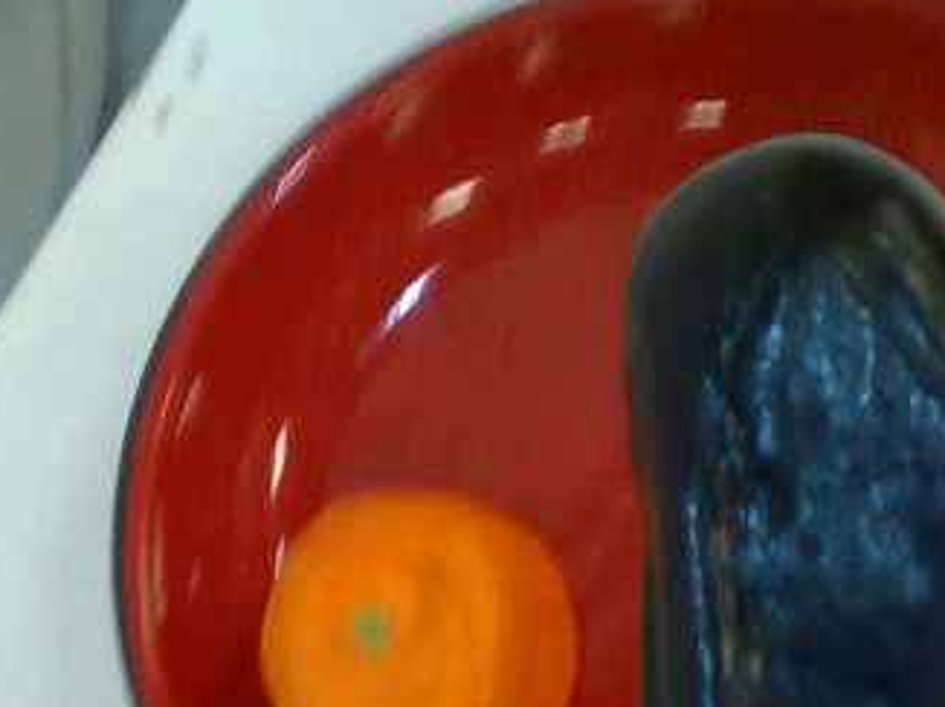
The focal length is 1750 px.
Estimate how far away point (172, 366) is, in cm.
37.0
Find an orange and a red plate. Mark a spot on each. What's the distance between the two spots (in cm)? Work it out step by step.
Orange: at (418, 633), depth ≈ 33.1 cm
Red plate: at (398, 320), depth ≈ 39.8 cm
Difference in the image plane ≈ 7.0 cm
Depth difference = 39.8 - 33.1 = 6.7 cm
Total distance = √(difference in the image plane² + depth difference²) = √(7.0² + 6.7²) = 9.7 cm
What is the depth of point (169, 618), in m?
0.36
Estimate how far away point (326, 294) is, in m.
0.39
